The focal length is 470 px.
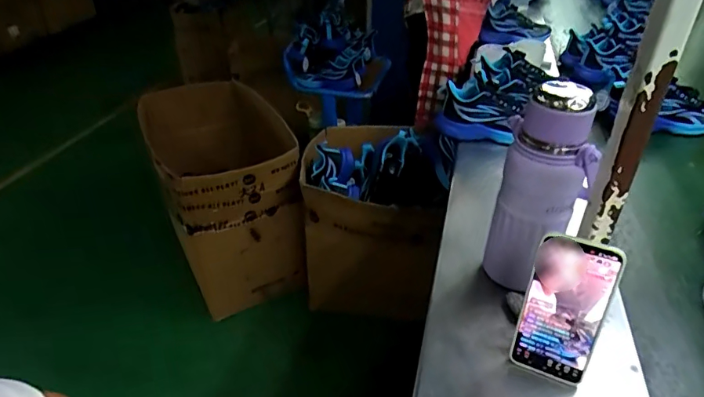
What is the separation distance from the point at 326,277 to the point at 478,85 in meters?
0.747

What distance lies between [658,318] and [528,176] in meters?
0.270

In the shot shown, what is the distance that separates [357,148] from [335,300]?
0.502 metres

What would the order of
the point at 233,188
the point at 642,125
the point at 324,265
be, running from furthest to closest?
the point at 324,265, the point at 233,188, the point at 642,125

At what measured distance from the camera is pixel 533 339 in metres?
0.509

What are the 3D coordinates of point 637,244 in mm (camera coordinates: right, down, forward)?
(443, 71, 725)

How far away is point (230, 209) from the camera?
1307 millimetres

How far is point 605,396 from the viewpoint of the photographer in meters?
0.490

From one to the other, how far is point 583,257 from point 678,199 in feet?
1.697

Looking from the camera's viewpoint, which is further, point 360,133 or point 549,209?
point 360,133

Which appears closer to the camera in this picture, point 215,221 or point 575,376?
point 575,376

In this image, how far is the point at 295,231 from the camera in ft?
4.800

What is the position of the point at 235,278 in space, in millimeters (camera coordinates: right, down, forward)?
(-371, 256, 1488)

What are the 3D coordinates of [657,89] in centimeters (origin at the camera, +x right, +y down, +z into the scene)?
(23.9, -8.6, 36.6)

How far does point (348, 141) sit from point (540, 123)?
41.86 inches

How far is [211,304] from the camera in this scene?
1.502 meters

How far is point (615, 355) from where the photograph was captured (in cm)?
52.5

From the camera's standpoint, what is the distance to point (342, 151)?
4.706 feet

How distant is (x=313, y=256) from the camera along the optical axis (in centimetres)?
142.9

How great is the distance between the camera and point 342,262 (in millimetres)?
1381

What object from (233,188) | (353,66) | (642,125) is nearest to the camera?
(642,125)

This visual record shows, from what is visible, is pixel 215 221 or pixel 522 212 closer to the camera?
pixel 522 212

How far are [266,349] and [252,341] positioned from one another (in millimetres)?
51
